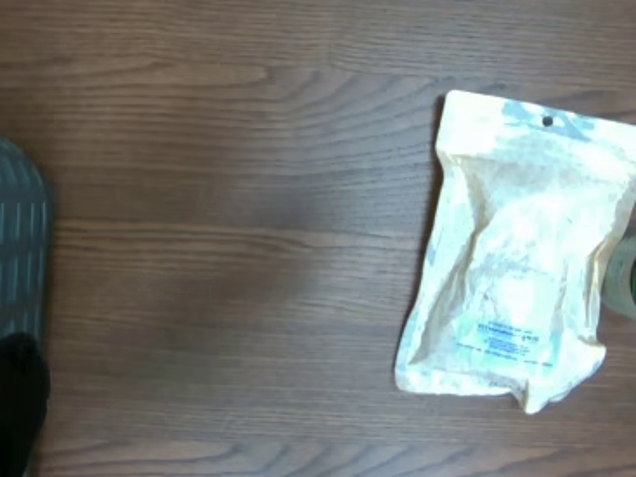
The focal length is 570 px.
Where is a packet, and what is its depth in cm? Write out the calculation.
Position in the image: (545, 167)
Endpoints: (499, 392), (551, 109)
Apparent size = √((551 − 499)² + (392 − 109)²) = 288 px
True size ≈ 21.5 cm
Depth = focal length × true size ÷ apparent size = 570 × 21.5 ÷ 288 = 42.6 cm
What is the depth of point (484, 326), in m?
0.408
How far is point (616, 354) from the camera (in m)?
0.442
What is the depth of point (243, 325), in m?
0.423
